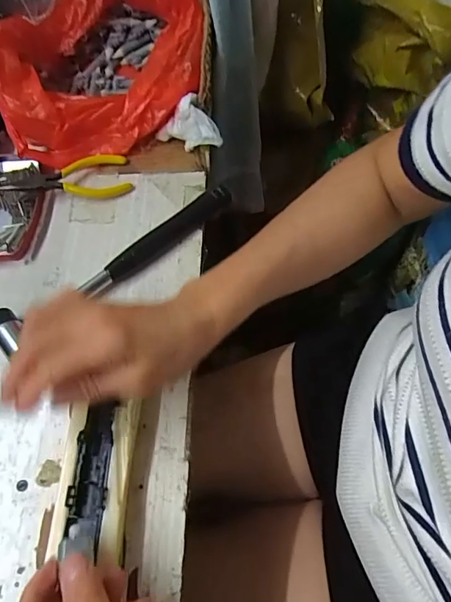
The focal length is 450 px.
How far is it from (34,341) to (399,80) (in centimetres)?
52.7

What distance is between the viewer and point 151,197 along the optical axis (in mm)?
431

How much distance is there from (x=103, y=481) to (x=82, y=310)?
116 mm

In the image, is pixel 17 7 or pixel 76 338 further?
pixel 17 7

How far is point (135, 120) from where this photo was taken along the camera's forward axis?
1.398 ft

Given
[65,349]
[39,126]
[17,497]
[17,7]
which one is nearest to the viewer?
[65,349]

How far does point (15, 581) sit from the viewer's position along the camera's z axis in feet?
0.95

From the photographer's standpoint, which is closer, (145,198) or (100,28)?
(145,198)

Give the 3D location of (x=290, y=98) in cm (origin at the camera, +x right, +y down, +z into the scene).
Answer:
(8.3, -26.4, 58.5)

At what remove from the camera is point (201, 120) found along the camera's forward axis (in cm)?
41.8

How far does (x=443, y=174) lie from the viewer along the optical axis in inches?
11.27

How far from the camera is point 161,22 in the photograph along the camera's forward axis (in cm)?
49.5

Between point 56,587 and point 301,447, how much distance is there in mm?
275

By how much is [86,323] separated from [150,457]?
11.9cm

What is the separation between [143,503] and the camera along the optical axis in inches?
12.24

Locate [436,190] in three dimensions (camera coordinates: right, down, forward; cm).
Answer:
(13.6, -7.2, 29.9)

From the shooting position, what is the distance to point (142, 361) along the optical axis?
0.26m

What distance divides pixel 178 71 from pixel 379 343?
321mm

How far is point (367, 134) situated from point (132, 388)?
54.8 cm

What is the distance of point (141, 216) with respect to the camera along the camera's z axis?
0.42 m

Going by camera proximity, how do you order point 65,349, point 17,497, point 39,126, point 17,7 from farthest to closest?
point 17,7 → point 39,126 → point 17,497 → point 65,349

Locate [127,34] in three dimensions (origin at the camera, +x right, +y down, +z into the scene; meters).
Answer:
(-0.113, -0.305, 0.503)

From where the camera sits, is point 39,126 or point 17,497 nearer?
point 17,497
